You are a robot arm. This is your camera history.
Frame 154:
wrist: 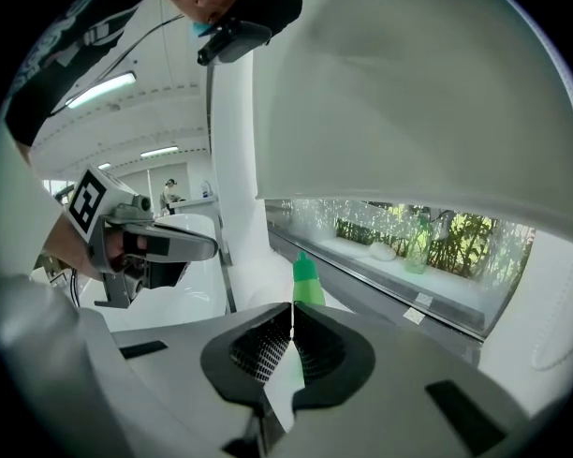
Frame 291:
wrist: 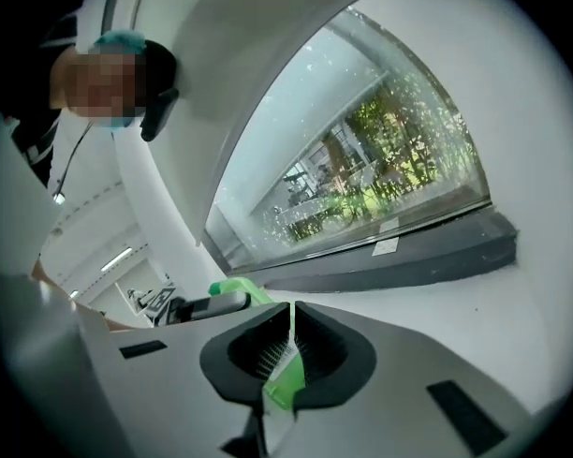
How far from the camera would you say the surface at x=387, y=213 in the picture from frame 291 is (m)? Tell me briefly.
Looks like 0.283 metres.
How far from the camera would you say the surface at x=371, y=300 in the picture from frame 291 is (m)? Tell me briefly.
About 0.195 metres from the camera.
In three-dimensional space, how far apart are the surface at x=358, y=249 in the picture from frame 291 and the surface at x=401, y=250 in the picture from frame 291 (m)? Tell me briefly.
roughly 0.095 metres
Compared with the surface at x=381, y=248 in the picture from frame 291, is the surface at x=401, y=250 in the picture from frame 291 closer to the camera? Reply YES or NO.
YES.
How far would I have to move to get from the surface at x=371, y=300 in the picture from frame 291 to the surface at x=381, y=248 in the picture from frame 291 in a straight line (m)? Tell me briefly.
Best guess: 0.089 metres.
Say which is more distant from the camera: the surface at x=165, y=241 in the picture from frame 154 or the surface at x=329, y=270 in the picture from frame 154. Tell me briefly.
The surface at x=329, y=270 in the picture from frame 154 is farther.
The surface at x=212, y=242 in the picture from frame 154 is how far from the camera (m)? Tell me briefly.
0.144 metres, roughly.
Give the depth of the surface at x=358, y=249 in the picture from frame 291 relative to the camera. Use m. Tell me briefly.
I'd estimate 0.268 metres.
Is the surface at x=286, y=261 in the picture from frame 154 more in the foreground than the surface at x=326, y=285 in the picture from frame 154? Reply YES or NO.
NO.
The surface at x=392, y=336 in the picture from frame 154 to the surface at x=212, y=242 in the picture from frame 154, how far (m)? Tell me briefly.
Around 0.167 metres.
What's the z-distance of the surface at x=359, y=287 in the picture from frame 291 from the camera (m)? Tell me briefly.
Approximately 0.225 metres.
